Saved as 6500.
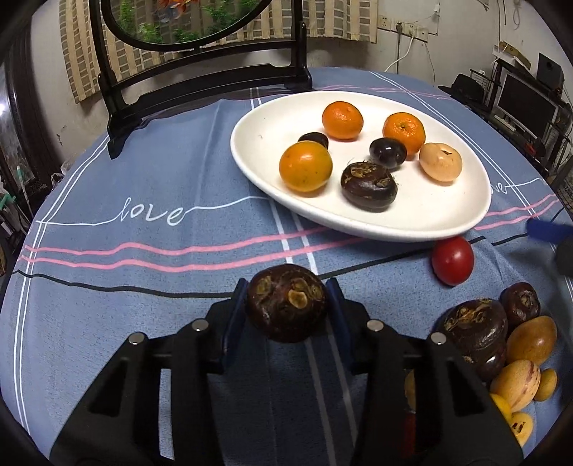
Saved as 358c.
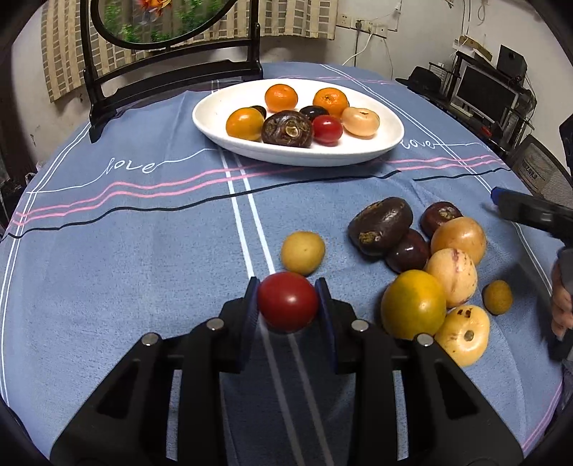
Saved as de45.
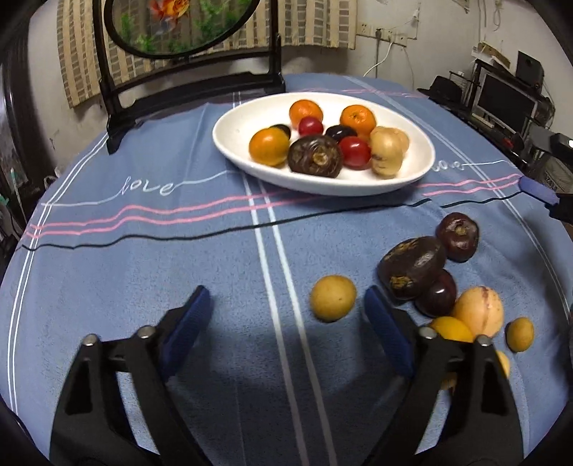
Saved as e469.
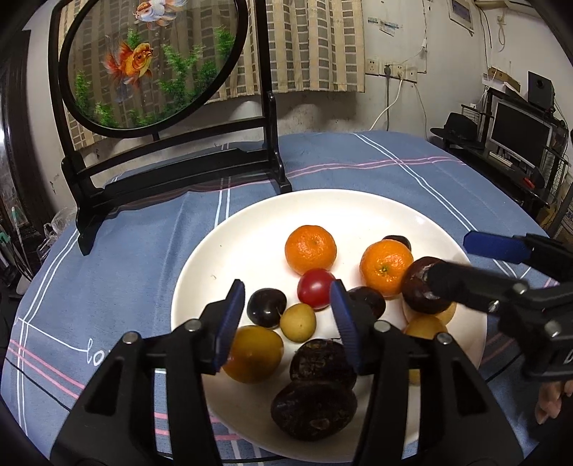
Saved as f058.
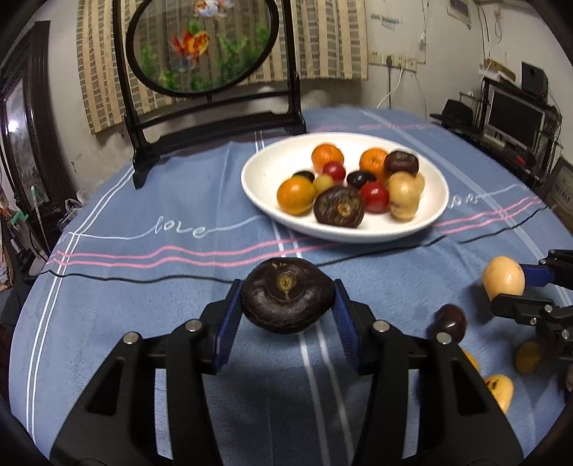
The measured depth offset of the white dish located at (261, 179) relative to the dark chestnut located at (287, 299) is 7.0 in.
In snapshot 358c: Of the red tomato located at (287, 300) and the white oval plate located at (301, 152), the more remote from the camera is the white oval plate.
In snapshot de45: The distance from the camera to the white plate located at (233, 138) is 9.4 in.
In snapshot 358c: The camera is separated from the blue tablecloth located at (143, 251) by 5.1 in.
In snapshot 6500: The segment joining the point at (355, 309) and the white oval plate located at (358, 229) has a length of 1.6 in.
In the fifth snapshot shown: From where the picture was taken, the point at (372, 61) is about 33.4 in away.
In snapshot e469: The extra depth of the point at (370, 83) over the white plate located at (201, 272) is 25.6 in.
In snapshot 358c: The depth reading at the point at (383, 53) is 35.2 in.
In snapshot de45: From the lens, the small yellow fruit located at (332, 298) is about 4.3 in away.
